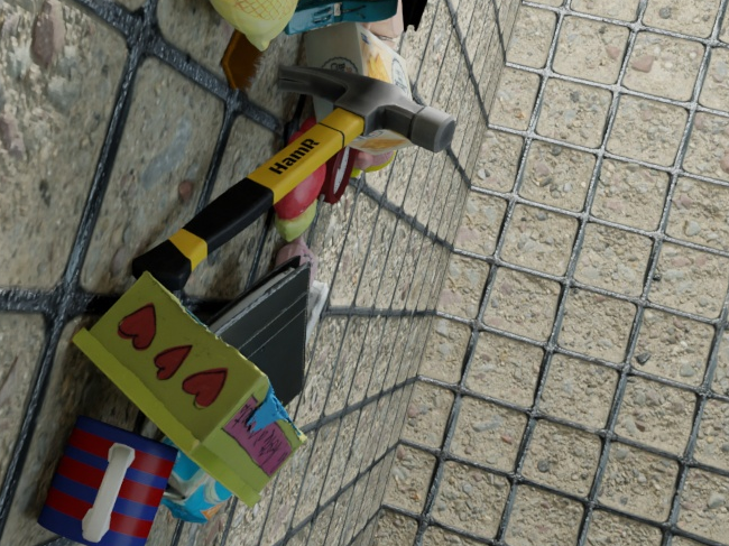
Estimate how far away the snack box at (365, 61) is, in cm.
108.0
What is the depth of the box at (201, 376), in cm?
76.2
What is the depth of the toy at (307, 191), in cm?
104.1
